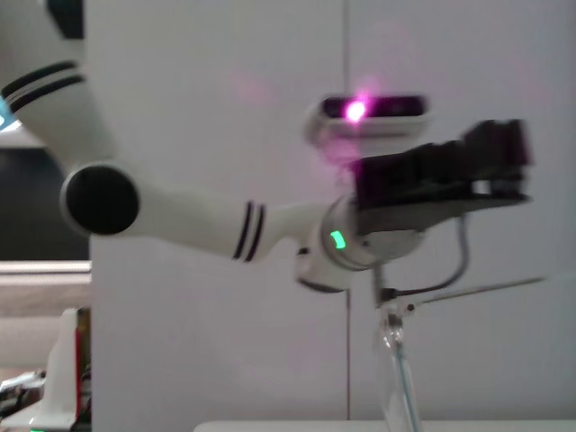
camera to point (263, 141) distance pls
Use centimeters. Round it. Answer: Close to 84 cm.
the depth at point (452, 230), in centimeters? Round it. Answer: Around 85 cm.
For point (21, 256) and point (292, 121), how much farther from the camera is the first, in centimeters? Round it. Answer: Around 345 cm, I think.
